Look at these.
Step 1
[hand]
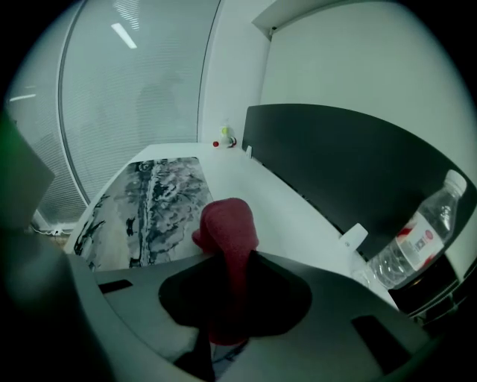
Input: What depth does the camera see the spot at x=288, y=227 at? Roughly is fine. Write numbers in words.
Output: twenty-one centimetres
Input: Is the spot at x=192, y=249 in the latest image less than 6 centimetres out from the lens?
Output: no
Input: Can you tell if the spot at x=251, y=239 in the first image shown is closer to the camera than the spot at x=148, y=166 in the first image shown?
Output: yes
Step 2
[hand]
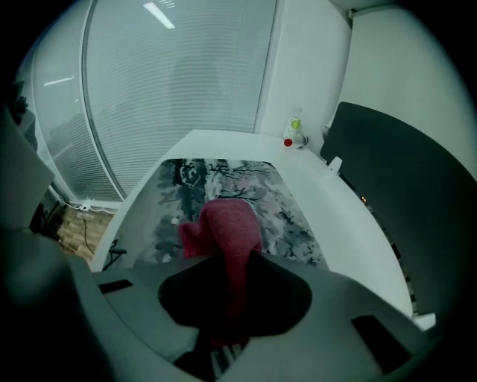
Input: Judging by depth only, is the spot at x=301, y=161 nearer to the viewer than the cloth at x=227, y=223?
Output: no
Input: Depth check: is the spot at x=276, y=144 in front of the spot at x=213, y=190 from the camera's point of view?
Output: no
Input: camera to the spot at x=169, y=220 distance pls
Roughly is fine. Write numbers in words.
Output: fifteen centimetres
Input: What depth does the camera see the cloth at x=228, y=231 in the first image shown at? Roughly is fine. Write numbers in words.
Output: ten centimetres
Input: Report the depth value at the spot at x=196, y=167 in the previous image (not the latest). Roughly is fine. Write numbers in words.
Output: thirty-eight centimetres
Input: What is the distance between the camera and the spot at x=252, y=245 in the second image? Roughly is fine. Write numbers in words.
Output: ten centimetres
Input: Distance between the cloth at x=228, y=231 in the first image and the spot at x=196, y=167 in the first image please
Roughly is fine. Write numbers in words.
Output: thirty-three centimetres
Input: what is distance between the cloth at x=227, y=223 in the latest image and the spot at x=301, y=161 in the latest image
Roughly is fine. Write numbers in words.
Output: thirty-eight centimetres
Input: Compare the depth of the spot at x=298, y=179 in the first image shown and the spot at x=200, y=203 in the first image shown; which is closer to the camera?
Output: the spot at x=200, y=203 in the first image shown
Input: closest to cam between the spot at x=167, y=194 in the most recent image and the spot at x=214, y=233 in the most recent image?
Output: the spot at x=214, y=233 in the most recent image
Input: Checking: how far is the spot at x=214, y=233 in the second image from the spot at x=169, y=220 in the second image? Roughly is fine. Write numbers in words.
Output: eight centimetres
